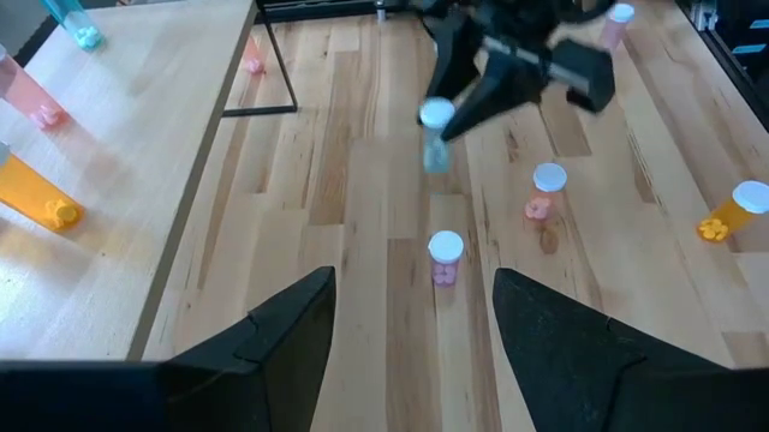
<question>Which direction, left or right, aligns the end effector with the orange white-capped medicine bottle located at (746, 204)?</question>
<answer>right</answer>
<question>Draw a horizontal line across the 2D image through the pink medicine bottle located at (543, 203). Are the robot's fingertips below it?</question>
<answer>yes</answer>
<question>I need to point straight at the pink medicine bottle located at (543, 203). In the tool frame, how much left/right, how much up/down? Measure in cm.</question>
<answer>right 13.4 cm and down 5.4 cm</answer>
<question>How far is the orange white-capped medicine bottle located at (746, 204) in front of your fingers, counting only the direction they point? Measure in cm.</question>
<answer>approx. 19.3 cm</answer>
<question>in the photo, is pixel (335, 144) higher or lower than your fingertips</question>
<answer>higher</answer>
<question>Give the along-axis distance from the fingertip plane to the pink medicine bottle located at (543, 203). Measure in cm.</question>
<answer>approx. 24.8 cm</answer>
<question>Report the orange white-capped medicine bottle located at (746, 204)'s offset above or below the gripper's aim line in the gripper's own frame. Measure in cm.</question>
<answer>down 3.7 cm</answer>
